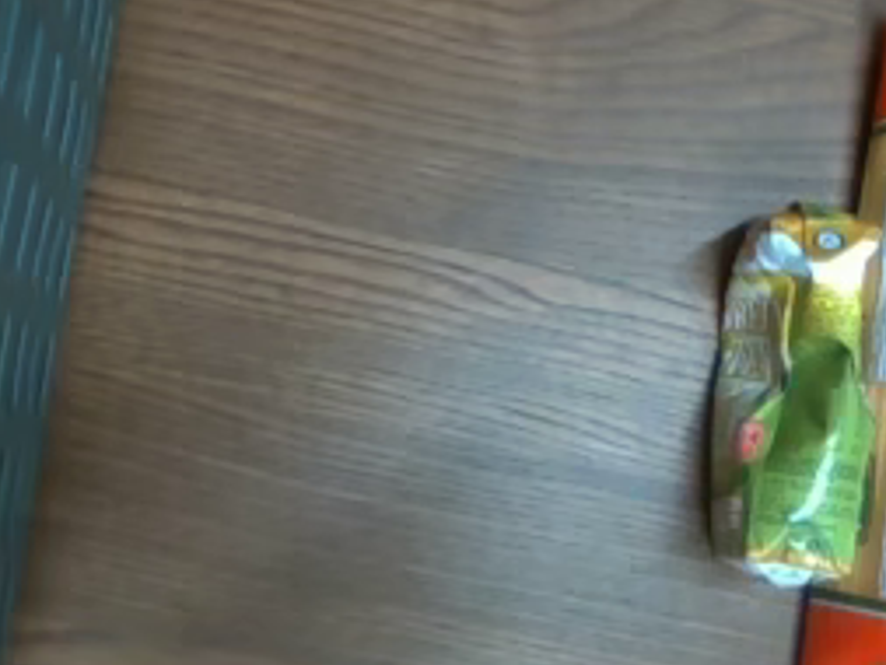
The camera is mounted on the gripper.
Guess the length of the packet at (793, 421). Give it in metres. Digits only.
0.129
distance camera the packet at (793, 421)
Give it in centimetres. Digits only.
38.9
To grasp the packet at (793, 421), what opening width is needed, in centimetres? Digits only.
5.2
